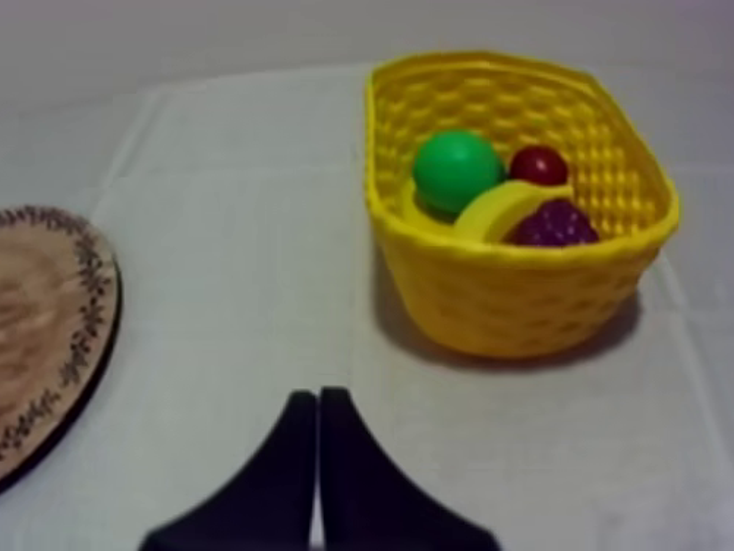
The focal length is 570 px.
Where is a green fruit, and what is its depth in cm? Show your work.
Pixel: (459, 169)
Edge pixels: (419, 193), (488, 142)
Apparent size = √((488 − 419)² + (193 − 142)²) = 86 px
Real size ≈ 6.2 cm
Depth = focal length × real size ÷ apparent size = 570 × 6.2 ÷ 86 = 41.1 cm
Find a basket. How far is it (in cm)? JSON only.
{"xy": [506, 301], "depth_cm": 27.7}
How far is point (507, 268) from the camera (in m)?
0.256
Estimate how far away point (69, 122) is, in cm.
59.4
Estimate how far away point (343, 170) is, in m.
0.477
